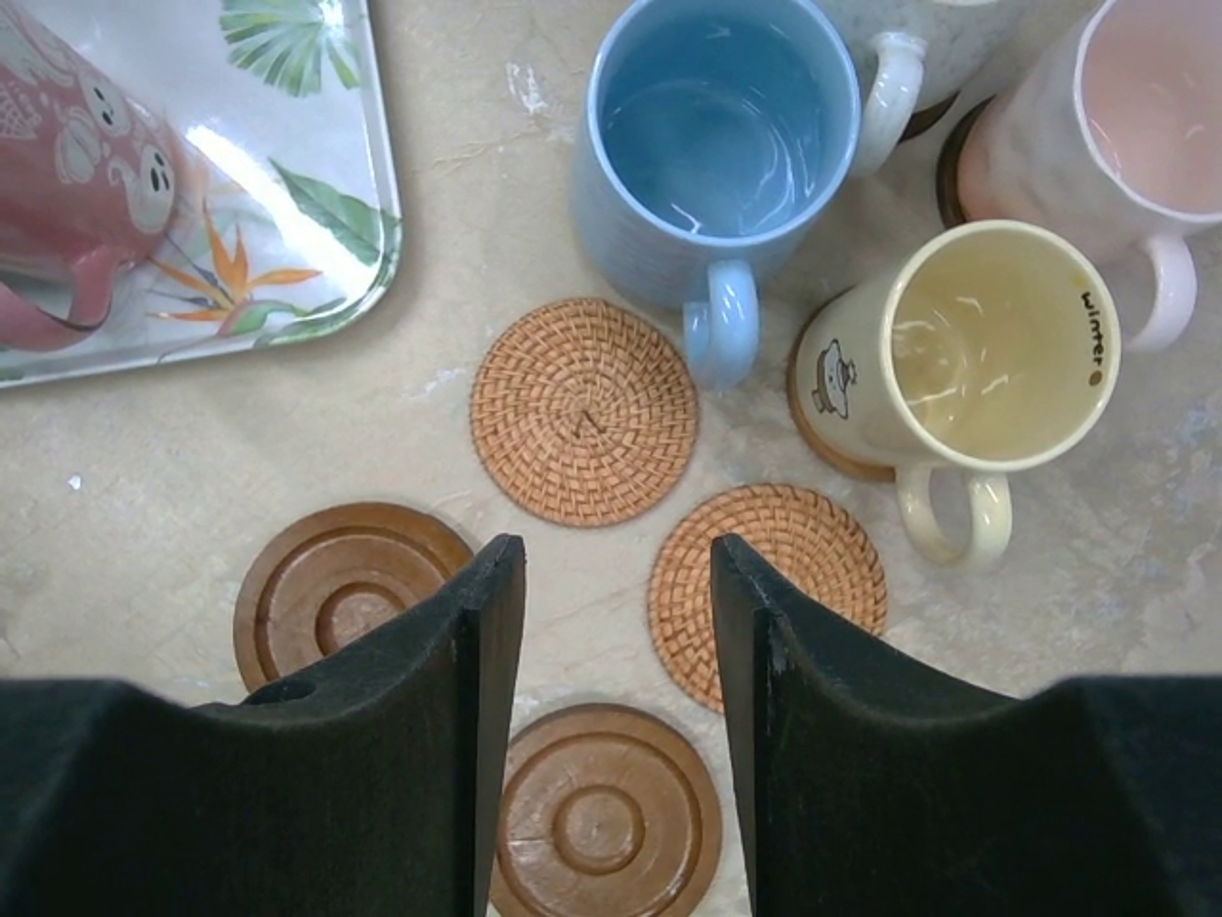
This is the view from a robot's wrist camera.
To find the light blue cup located at column 722, row 104 in the image after spotting the off-white cup located at column 969, row 358, should I look right or left?
left

When the off-white cup located at column 969, row 358 is pulled away from the light blue cup located at column 722, row 104, which side of the off-white cup located at column 969, row 358 goes first, left or right?
right

Is the leaf-patterned tray located at column 281, row 247 closest to the left or right edge of the photo?
left

